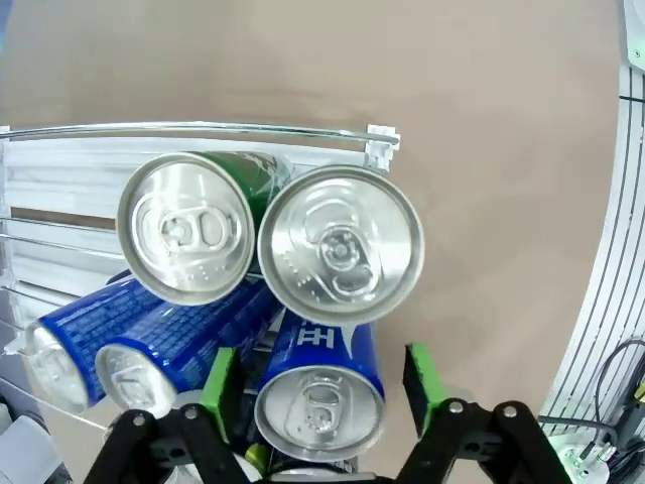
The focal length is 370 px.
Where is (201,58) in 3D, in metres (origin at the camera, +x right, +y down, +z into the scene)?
(-0.088, -0.133, 0.227)

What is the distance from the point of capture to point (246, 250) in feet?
0.382

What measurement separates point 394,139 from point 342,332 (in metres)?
0.138

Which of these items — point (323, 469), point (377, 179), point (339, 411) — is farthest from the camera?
point (323, 469)

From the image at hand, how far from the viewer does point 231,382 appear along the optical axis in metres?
0.124

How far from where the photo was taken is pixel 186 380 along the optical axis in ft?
0.421

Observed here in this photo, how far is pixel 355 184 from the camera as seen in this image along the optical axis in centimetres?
10.9

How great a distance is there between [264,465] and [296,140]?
0.204 meters

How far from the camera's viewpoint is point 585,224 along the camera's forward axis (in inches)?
9.62

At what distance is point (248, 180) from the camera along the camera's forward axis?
0.120 meters

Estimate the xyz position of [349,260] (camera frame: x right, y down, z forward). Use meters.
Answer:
(0.008, 0.005, 0.115)

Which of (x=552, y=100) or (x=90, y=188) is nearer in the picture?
(x=552, y=100)

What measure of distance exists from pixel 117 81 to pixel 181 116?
0.069 meters

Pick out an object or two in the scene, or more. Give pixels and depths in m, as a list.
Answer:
- green can [187, 228]: 0.116 m
- upright blue Pocari Sweat can [320, 403]: 0.130 m

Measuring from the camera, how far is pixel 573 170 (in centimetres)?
23.4

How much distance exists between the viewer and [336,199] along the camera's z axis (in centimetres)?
11.0

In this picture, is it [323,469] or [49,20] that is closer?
[323,469]

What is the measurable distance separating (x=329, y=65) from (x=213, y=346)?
0.190 m
